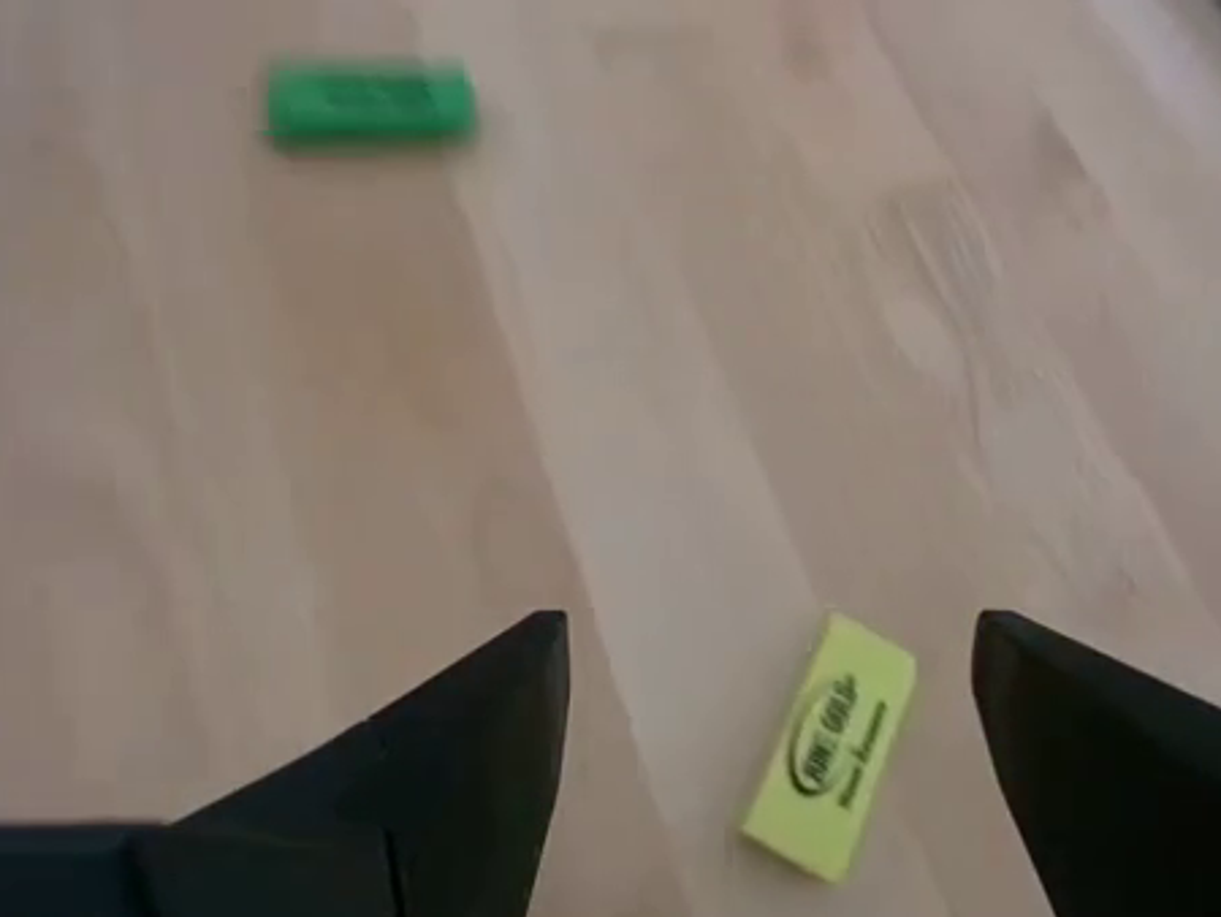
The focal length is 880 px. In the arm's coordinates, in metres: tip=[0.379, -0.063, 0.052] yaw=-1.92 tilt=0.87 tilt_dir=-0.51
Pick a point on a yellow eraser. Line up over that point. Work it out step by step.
Yellow eraser: pixel (804, 823)
Going straight down, the gripper lands at: (677, 746)
Offset right in the picture ≈ 0.023 m
Offset up in the picture ≈ -0.013 m
Picture right, in the arm's axes = (cos(yaw), sin(yaw)) = (cos(-1.92), sin(-1.92)) = (-0.342, -0.940)
Picture up, in the arm's axes = (-sin(yaw), cos(yaw)) = (0.940, -0.342)
Move = offset right * picture right + offset up * picture up = 0.023 * (-0.342, -0.940) + (-0.013) * (0.940, -0.342) = (-0.020, -0.017) m
Target = tip + move = (0.379, -0.063) + (-0.020, -0.017) = (0.359, -0.080) m
Distance to move = sqrt((-0.020)^2 + (-0.017)^2) = 0.026 m
Lined up before moving (within 0.02 m)? 0.026 >= 0.02, so no
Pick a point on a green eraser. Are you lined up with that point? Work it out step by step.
Green eraser: pixel (340, 104)
Going straight down, the gripper lands at: (677, 746)
Offset right in the picture ≈ -0.085 m
Offset up in the picture ≈ 0.142 m
Picture right, in the arm's axes = (cos(yaw), sin(yaw)) = (cos(-1.92), sin(-1.92)) = (-0.342, -0.940)
Picture up, in the arm's axes = (-sin(yaw), cos(yaw)) = (0.940, -0.342)
Move = offset right * picture right + offset up * picture up = -0.085 * (-0.342, -0.940) + 0.142 * (0.940, -0.342) = (0.163, 0.031) m
Target = tip + move = (0.379, -0.063) + (0.163, 0.031) = (0.542, -0.032) m
Distance to move = sqrt(0.163^2 + 0.031^2) = 0.166 m
Lined up (within 0.02 m)? 0.166 >= 0.02, so no
